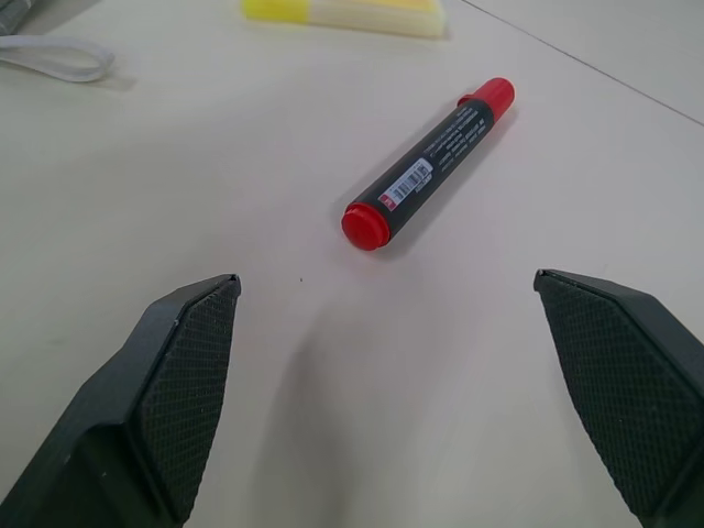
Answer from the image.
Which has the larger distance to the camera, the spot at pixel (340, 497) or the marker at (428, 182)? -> The marker at (428, 182)
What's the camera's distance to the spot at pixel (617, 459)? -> Around 7.2 cm
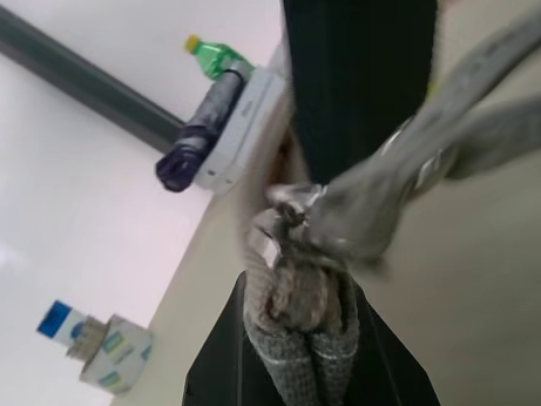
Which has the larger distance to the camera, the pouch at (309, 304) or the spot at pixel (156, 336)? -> The spot at pixel (156, 336)
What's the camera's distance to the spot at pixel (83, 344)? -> Around 53.5 cm
